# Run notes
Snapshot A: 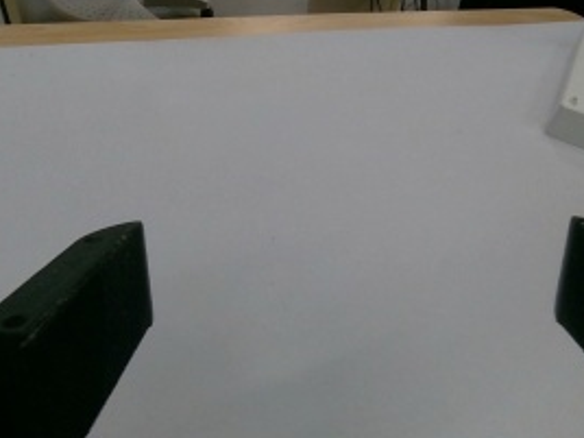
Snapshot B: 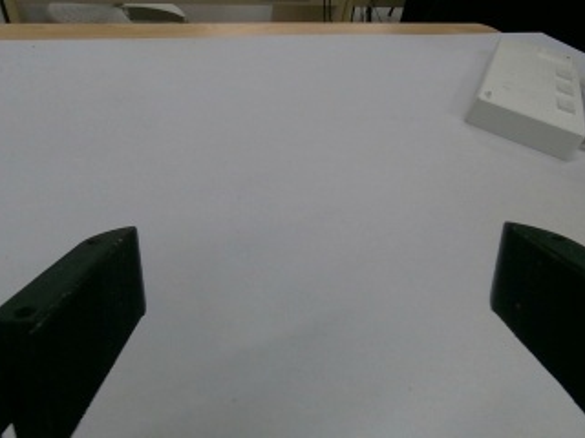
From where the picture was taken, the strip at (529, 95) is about 0.35 meters away.
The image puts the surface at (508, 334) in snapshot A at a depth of 0.20 meters.
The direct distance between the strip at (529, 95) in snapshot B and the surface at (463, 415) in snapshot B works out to 0.30 meters.
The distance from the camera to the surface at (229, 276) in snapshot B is 0.19 meters.
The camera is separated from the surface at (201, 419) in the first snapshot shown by 0.16 meters.
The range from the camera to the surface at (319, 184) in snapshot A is 0.26 meters.
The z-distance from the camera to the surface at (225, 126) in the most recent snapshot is 0.28 meters.
